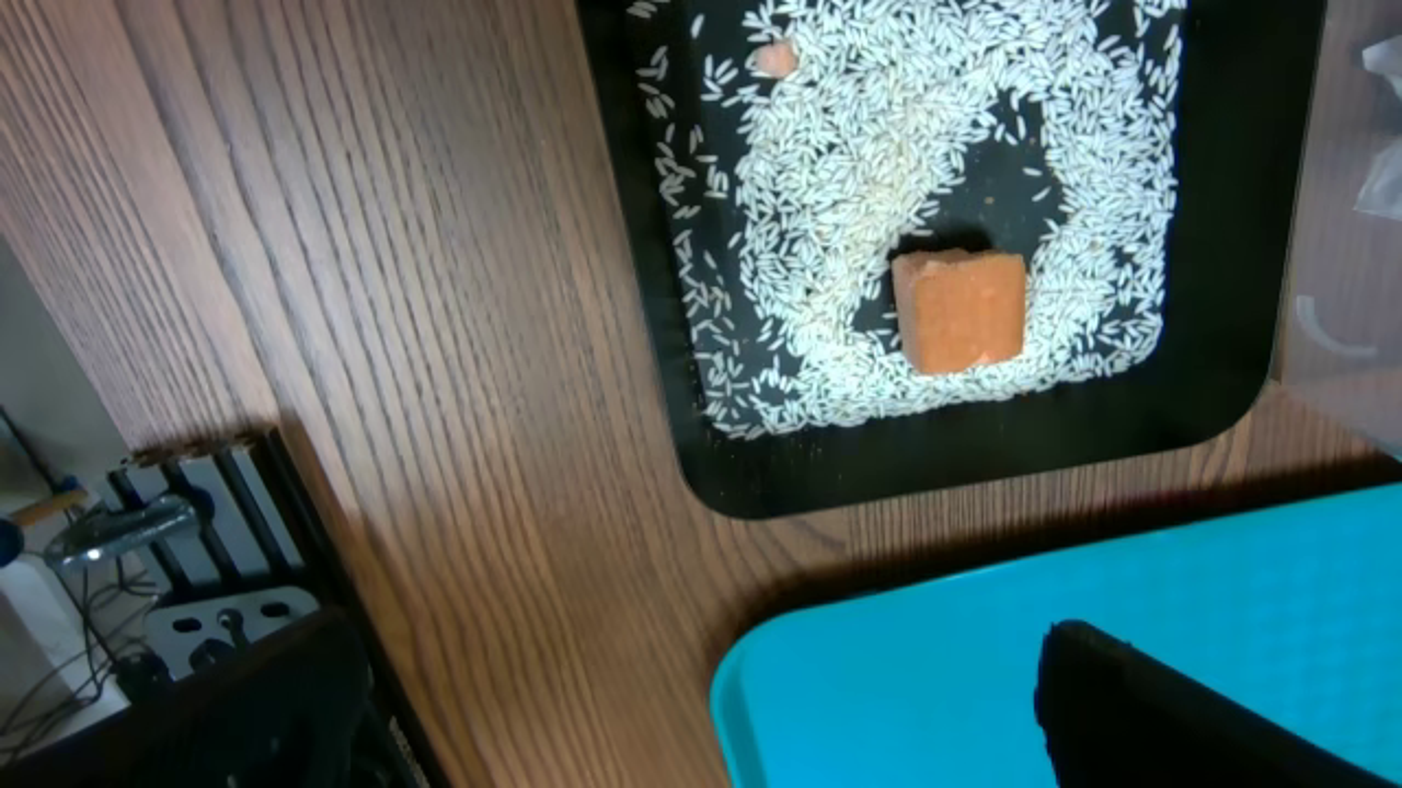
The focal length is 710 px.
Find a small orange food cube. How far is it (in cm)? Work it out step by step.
Position in the image: (960, 292)
Edges: (898, 315), (1023, 307)
Size in the image = sqrt((1023 - 898)^2 + (315 - 307)^2) = 125 px
Real size: about 3.9 cm
Depth = focal length * real size / size in the image = 710 * 3.9 / 125 = 22.2 cm
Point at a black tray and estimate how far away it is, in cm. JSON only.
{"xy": [1155, 408], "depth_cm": 26.1}
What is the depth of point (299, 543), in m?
0.263
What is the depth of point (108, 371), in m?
0.251
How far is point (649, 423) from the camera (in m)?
0.264
